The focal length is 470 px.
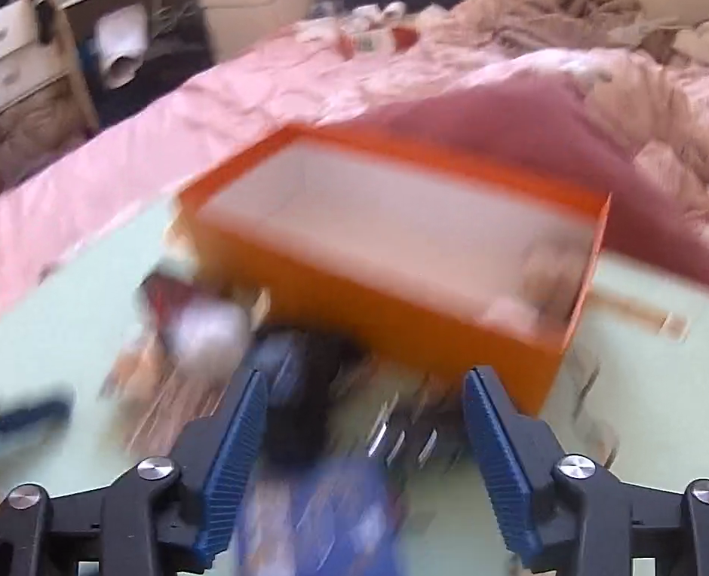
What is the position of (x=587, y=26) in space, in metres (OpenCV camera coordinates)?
(0.513, -0.566, 0.802)

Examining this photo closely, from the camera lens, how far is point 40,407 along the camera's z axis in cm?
21.2

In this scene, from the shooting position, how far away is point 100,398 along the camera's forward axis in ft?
0.751

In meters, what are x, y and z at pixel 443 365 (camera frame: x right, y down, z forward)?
(0.045, 0.039, 0.229)

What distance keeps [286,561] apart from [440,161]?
0.266 meters

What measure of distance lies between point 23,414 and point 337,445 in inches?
7.02

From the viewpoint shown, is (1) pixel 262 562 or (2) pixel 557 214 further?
(2) pixel 557 214

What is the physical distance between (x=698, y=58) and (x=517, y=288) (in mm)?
806

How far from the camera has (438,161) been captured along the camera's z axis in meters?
0.315

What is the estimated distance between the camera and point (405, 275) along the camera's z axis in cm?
31.0

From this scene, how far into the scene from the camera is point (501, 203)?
0.307 meters

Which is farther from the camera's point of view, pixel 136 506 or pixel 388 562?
pixel 388 562

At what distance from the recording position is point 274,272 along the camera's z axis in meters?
0.253

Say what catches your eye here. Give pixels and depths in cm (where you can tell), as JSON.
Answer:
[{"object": "blurred blue tin", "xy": [320, 543]}, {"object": "orange box", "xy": [401, 265], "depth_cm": 31.7}]

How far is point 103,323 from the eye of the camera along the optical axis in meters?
0.271

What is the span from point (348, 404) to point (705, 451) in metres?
0.215

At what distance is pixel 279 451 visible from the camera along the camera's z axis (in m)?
0.197

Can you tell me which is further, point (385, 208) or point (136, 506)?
point (385, 208)
